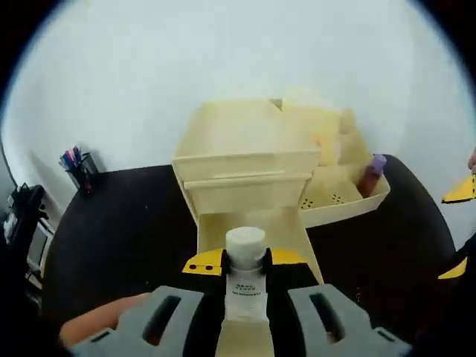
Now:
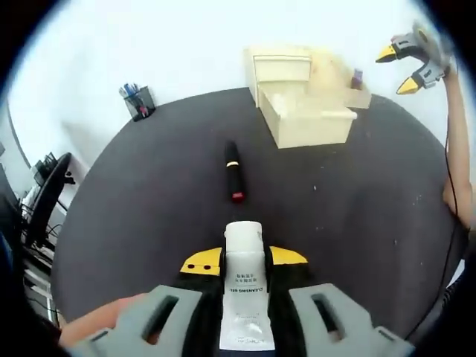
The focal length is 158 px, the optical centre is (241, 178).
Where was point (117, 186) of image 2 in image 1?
out of view
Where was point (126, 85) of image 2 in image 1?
[66, 154]
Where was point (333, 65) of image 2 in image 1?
[342, 135]
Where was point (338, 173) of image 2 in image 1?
out of view
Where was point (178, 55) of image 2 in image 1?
[117, 111]
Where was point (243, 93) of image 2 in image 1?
hidden
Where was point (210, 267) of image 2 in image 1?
on the gripper
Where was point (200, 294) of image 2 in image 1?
on the gripper
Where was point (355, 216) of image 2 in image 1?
out of view
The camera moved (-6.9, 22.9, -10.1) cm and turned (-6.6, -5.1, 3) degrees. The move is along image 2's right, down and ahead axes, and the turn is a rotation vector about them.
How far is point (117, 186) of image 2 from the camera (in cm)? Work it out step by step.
Same point in image 1: out of view, so can't triangulate
Depth by eye ≈ 21.1 cm
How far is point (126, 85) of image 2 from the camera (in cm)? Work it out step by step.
Same point in image 1: (66, 154)
Lens distortion: too large to triangulate
Depth by eye ≈ 32.8 cm
